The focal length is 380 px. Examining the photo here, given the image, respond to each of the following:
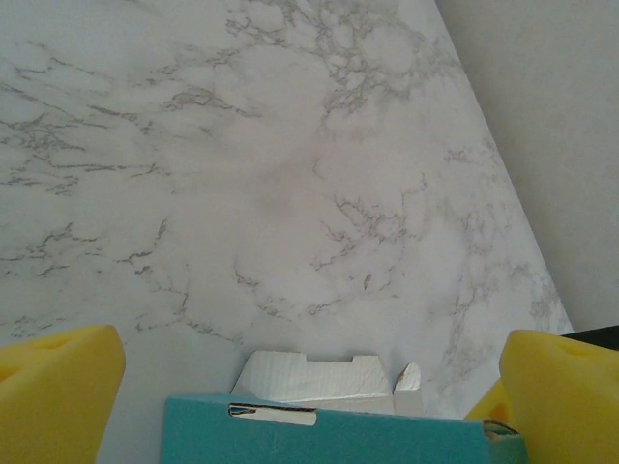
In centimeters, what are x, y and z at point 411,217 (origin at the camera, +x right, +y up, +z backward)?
(9.2, 1.2, -33.8)

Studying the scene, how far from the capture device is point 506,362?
3.66 inches

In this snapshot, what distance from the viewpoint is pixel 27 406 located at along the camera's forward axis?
0.066 m

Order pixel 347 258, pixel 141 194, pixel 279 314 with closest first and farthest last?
pixel 141 194, pixel 279 314, pixel 347 258

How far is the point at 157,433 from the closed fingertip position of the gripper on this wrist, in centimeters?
9.9

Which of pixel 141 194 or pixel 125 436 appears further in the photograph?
pixel 141 194

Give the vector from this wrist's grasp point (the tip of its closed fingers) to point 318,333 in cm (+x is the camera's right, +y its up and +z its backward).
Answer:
(0.5, -3.2, -13.1)

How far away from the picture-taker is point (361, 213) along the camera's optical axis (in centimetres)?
28.8

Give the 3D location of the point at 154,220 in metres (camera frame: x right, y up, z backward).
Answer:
(-0.072, 0.004, -0.176)

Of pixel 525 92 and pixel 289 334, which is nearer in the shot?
pixel 289 334

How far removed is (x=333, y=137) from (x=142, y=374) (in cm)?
20.7

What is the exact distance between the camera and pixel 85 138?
165 mm

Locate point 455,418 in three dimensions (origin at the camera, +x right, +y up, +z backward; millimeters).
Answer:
(119, -152, -304)

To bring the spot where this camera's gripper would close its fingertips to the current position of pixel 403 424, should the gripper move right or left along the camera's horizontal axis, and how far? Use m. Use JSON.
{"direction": "right", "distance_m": 0.023}

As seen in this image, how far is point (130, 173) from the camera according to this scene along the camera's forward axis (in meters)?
0.174

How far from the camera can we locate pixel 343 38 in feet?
1.124

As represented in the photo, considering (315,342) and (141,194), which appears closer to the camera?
(141,194)

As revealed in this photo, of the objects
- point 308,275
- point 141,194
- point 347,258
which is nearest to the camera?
point 141,194

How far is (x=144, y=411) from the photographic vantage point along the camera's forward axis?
15.2 cm

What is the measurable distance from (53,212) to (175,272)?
2.16 inches

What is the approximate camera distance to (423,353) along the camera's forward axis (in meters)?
0.292

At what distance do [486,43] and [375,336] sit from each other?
53.1cm

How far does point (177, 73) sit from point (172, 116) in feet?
0.092

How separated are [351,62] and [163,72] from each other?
0.632ft

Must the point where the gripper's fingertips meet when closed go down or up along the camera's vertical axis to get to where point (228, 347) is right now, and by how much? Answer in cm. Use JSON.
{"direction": "down", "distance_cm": 2.7}

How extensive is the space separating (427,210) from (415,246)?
0.164 ft

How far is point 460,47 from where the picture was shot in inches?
23.51
